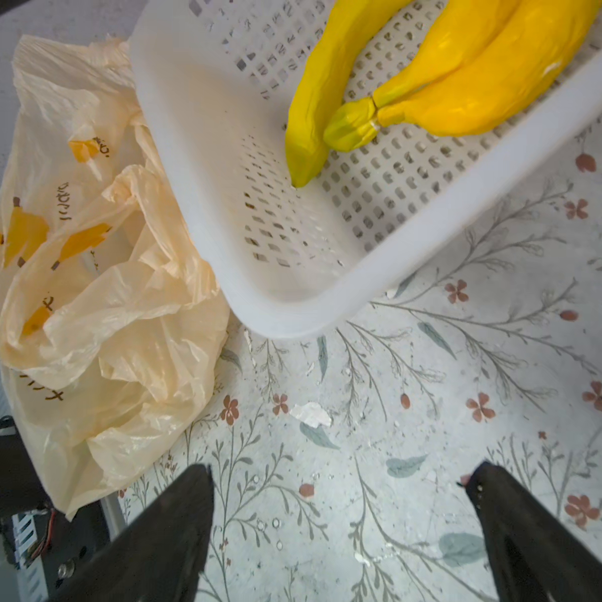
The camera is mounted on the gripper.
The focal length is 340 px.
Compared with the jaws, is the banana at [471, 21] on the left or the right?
Right
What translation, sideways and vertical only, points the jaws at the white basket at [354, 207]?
0.5 centimeters to the right; 3.1 centimeters up
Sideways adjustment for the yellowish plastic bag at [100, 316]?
15.0 centimeters to the left
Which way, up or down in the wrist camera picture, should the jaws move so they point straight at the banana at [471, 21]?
Up
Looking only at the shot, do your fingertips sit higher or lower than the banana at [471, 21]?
Lower
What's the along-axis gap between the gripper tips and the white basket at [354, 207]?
About 18.5 centimeters
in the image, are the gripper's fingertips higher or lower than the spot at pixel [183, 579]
Higher
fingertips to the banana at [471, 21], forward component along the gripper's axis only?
About 15.4 centimeters
